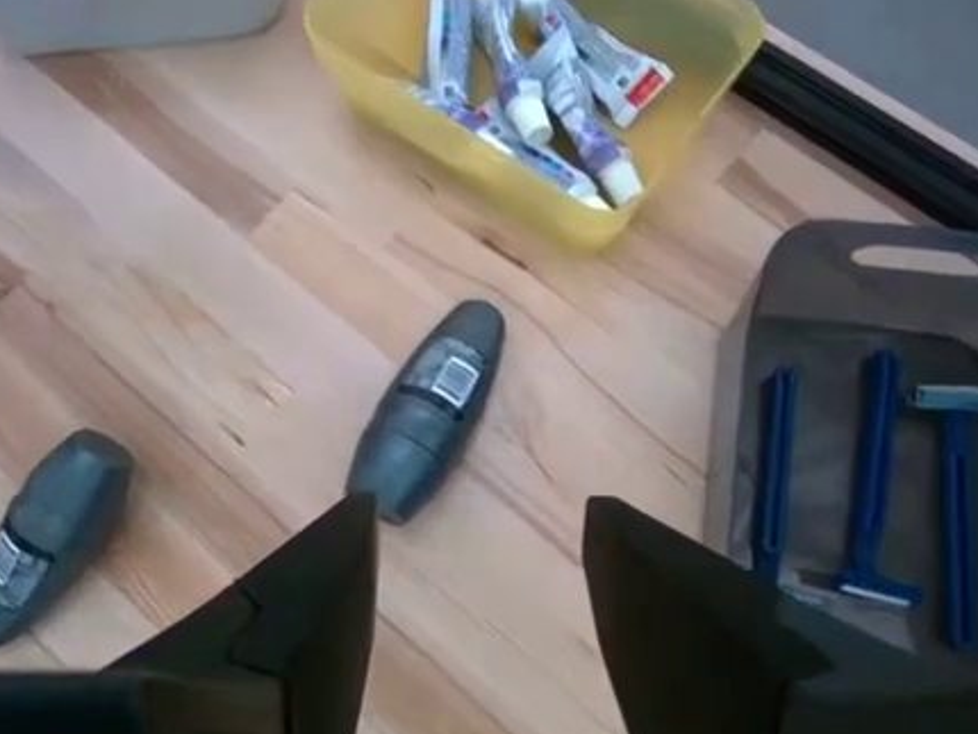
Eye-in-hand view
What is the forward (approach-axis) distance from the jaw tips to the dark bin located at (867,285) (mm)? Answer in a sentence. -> The along-axis distance from the fingertips to the dark bin located at (867,285) works out to 231 mm.
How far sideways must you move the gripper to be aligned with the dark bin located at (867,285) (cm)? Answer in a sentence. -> The TCP must translate sideways to align with the dark bin located at (867,285), by 19.3 cm to the right.
